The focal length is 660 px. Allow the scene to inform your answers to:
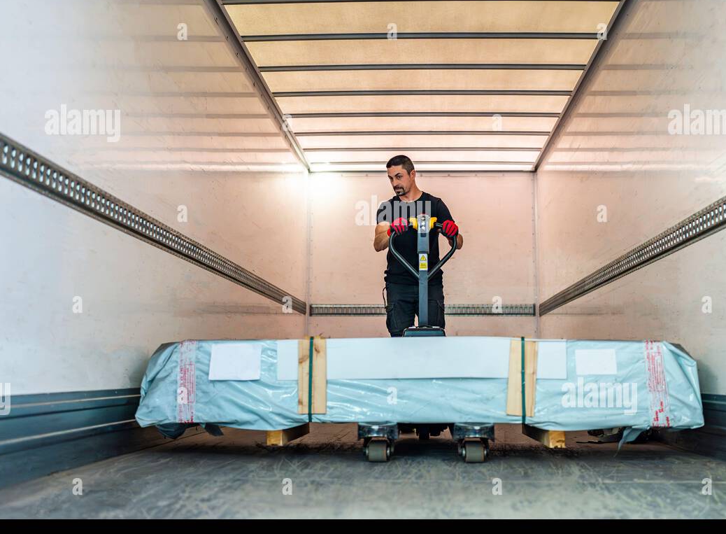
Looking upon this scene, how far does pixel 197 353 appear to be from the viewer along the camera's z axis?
352cm

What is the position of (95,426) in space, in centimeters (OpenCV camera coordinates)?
(-131, 78, 331)

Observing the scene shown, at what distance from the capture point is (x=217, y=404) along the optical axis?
3.49 metres

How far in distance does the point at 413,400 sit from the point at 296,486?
0.90 m

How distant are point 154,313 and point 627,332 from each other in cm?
353

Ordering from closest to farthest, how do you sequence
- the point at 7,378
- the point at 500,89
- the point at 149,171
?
1. the point at 7,378
2. the point at 149,171
3. the point at 500,89

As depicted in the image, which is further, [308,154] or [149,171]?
[308,154]

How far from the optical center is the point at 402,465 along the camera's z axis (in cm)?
326

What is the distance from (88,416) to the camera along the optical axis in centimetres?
325

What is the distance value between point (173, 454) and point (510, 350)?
1.90 meters

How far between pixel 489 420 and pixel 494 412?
48mm

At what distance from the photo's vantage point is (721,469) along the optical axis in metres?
3.04

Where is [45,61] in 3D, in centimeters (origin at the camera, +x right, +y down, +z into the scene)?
(-139, -90, 293)

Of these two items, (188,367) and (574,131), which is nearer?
(188,367)

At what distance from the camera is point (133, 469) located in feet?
10.2

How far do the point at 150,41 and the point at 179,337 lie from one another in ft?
6.35

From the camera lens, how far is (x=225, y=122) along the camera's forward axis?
18.5 feet

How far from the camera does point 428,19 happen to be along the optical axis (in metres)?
5.50

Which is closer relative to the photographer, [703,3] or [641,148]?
[703,3]

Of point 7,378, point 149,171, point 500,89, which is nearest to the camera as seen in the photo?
point 7,378

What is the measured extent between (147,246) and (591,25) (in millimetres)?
4090

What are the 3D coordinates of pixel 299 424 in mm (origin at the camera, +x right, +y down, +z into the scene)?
(-331, 828, 3509)

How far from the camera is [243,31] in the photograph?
18.9 ft
